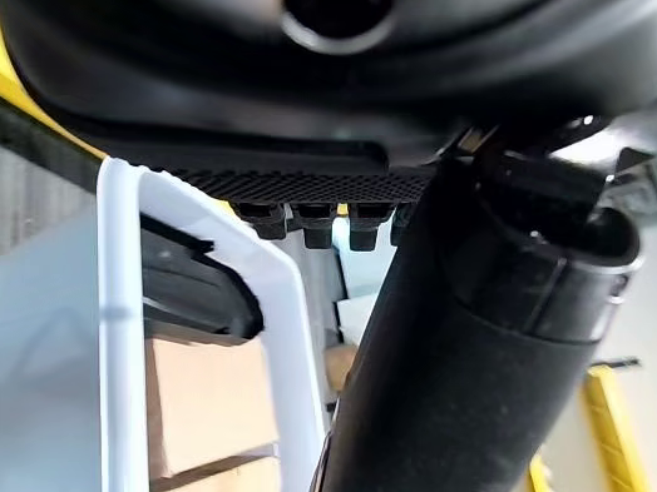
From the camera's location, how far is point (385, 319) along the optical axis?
0.077m

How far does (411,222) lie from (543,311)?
0.028 m

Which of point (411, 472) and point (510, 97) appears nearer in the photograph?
point (510, 97)

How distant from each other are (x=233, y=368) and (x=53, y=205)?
542 millimetres

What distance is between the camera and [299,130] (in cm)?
5.8

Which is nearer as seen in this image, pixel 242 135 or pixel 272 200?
pixel 242 135

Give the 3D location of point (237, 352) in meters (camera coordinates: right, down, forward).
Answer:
(-0.138, 0.163, 0.574)

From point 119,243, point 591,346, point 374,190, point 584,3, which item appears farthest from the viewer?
point 119,243

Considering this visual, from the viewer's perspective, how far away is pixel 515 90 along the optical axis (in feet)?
0.167

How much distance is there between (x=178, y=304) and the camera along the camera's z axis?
1.575ft

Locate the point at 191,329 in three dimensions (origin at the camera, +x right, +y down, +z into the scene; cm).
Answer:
(-17.7, 11.0, 49.4)

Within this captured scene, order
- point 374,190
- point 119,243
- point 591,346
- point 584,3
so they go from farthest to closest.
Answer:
1. point 119,243
2. point 374,190
3. point 591,346
4. point 584,3

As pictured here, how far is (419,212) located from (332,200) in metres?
0.031

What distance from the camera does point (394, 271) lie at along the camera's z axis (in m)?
0.076

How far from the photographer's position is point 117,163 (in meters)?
0.364

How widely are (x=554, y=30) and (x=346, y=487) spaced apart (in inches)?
3.65

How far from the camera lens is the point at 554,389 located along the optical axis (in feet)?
0.216

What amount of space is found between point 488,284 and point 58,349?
1.241ft

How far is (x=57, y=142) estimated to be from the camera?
2.774ft

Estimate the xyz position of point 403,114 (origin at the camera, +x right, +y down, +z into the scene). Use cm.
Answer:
(1.1, -1.9, 5.5)

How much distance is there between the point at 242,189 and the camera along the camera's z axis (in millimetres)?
90

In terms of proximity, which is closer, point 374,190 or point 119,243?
point 374,190
